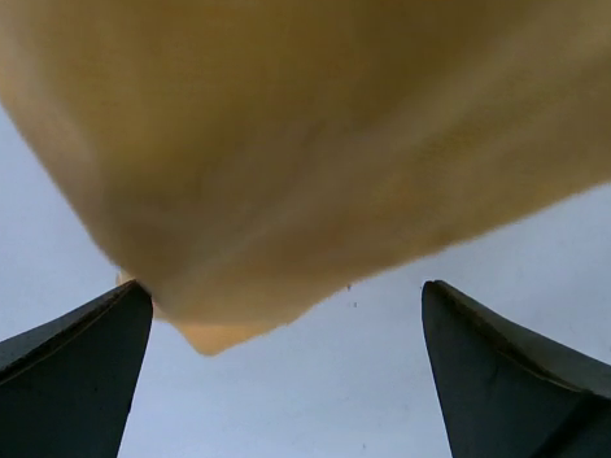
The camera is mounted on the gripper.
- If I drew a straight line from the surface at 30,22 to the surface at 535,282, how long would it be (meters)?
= 0.213
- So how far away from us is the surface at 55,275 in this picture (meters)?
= 0.233
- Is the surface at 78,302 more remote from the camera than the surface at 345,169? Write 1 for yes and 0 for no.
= 1
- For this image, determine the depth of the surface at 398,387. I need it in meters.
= 0.249
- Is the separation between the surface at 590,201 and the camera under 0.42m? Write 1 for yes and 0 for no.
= 1
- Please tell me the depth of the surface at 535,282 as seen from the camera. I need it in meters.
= 0.210
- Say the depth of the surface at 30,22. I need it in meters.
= 0.171
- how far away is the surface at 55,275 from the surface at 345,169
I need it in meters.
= 0.144
